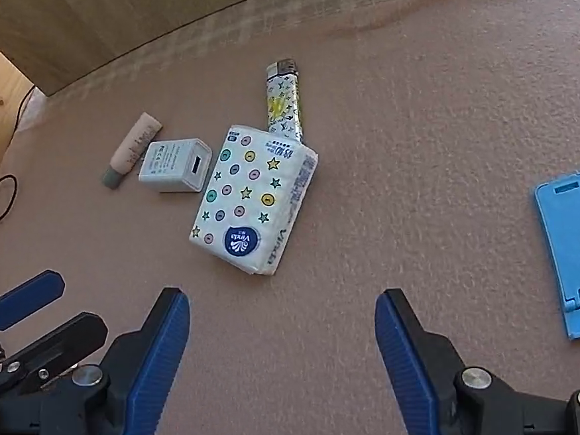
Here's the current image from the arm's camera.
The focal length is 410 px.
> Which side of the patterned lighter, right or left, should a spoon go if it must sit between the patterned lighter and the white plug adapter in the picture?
left
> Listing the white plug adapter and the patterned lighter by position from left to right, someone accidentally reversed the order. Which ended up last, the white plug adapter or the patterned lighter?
the white plug adapter
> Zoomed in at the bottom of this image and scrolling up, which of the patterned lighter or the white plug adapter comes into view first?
the white plug adapter
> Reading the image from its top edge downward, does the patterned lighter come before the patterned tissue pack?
yes
